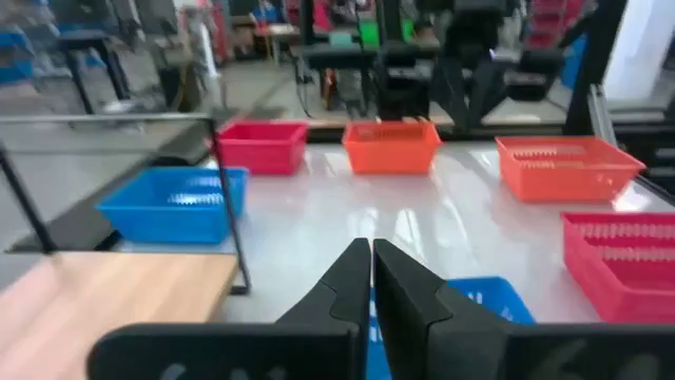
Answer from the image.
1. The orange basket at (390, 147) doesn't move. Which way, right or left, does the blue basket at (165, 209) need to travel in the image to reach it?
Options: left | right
right
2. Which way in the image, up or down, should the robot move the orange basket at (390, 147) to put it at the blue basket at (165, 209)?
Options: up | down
down
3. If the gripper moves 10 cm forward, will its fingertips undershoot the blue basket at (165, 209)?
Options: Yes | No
Yes
